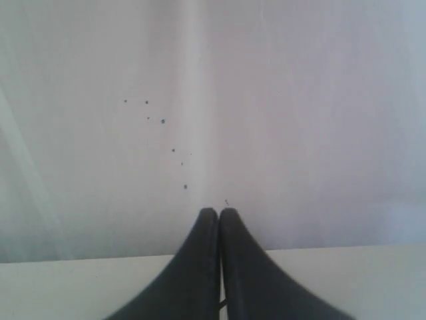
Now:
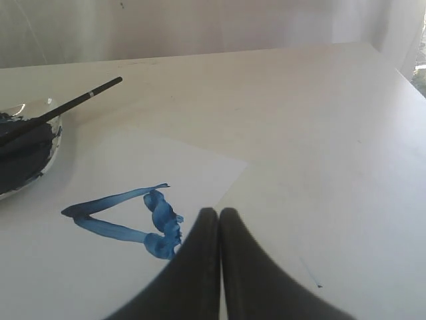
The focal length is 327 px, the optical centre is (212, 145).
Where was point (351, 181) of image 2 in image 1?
out of view
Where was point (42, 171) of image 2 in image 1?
out of view
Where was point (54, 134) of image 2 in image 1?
out of view
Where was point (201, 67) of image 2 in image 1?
[305, 272]
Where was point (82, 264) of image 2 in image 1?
out of view
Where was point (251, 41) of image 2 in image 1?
[352, 233]
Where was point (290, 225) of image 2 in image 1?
out of view
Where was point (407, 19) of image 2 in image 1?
out of view
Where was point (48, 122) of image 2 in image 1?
out of view
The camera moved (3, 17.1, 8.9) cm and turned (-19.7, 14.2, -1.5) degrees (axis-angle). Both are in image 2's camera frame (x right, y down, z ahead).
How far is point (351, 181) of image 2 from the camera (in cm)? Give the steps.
Match in image 1: out of view, so can't triangulate
Estimated depth ~ 35.7 cm
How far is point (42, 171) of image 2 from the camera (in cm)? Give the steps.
Match in image 1: out of view, so can't triangulate
Estimated depth ~ 38.1 cm
